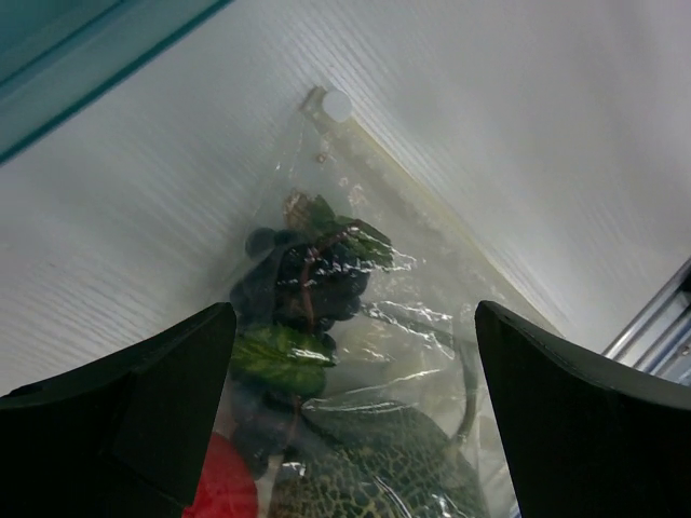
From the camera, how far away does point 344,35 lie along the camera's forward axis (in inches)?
7.97

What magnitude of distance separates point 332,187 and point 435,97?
7.5cm

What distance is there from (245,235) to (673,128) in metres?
0.310

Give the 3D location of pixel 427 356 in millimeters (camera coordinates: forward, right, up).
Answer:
(284, 51, -65)

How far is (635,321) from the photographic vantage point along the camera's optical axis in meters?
0.358

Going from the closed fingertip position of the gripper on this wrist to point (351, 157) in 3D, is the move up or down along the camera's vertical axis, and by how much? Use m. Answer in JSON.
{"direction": "up", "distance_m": 0.073}

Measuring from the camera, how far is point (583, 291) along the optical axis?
322 millimetres

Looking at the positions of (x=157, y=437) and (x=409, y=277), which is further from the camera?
(x=409, y=277)

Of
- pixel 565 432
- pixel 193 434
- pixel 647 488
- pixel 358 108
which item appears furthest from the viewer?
pixel 358 108

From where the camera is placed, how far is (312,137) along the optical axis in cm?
21.2

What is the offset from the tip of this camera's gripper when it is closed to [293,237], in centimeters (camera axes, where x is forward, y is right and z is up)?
(5.2, -2.9, 3.0)

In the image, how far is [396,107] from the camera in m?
0.223

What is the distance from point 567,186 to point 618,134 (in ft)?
0.167

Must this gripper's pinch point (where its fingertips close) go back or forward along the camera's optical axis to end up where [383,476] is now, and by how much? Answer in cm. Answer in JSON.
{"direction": "forward", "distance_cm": 4.4}

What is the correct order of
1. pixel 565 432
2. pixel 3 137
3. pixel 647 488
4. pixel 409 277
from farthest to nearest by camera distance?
pixel 409 277 → pixel 3 137 → pixel 565 432 → pixel 647 488

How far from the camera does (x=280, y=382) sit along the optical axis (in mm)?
197

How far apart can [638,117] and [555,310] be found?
0.479 ft

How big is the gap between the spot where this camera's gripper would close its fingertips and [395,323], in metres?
0.123

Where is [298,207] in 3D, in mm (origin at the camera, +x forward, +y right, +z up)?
(221, -27, 27)

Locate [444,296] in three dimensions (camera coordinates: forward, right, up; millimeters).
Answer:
(274, 60, -24)

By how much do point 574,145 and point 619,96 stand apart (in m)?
0.044

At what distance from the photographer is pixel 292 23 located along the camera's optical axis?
19.3 centimetres

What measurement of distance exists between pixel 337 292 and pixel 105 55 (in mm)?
140

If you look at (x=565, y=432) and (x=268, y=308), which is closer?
(x=565, y=432)

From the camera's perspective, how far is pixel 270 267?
19.7 cm

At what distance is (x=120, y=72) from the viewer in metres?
0.175

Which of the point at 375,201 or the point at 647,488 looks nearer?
the point at 647,488
